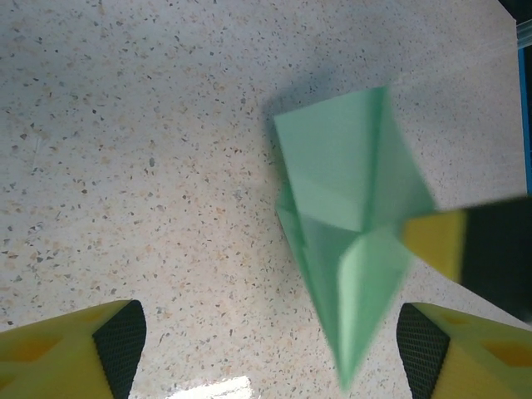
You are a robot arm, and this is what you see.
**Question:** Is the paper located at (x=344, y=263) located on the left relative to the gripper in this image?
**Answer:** no

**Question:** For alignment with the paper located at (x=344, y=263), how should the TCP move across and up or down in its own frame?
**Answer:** 4.5 cm right; 5.2 cm down

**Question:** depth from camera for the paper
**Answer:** 19.6 cm

